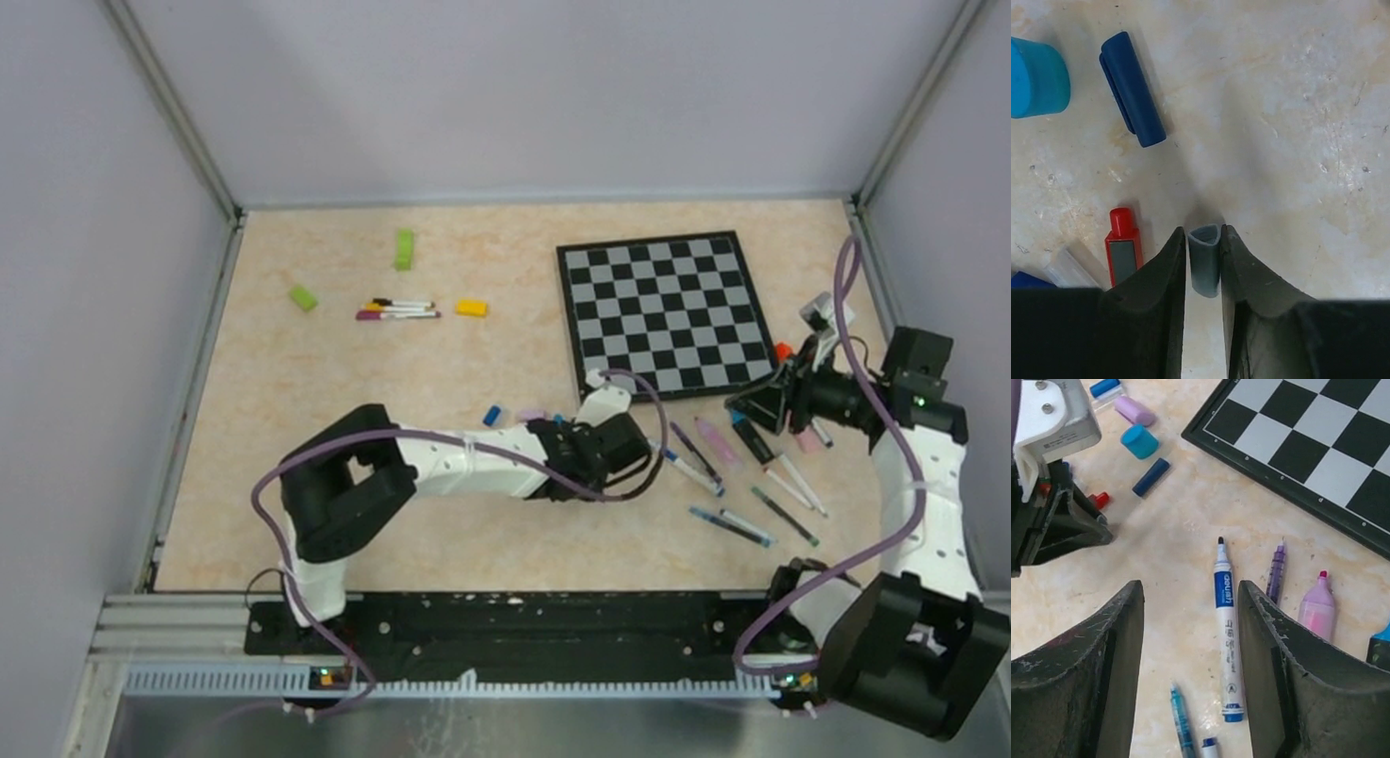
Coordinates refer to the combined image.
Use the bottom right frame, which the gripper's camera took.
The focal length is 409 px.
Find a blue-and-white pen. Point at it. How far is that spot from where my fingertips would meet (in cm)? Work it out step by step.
Where the fingertips would meet: pixel (1191, 590), depth ≈ 14.9 cm
Blue-and-white pen: pixel (1228, 636), depth ≈ 30.1 cm
Forward = object depth - fingertip depth = 30.1 - 14.9 = 15.2 cm
Right of the fingertips ≈ 2.3 cm
Down from the fingertips ≈ 5.4 cm
Total distance = sqrt(forward^2 + right^2 + down^2) = sqrt(15.2^2 + 2.3^2 + 5.4^2) = 16.3 cm
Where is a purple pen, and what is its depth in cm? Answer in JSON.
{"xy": [1276, 569], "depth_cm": 31.0}
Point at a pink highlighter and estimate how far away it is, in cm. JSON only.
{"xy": [1316, 603], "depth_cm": 28.5}
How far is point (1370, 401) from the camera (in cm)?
30.8
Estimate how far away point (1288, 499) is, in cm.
31.2
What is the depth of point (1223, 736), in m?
0.293
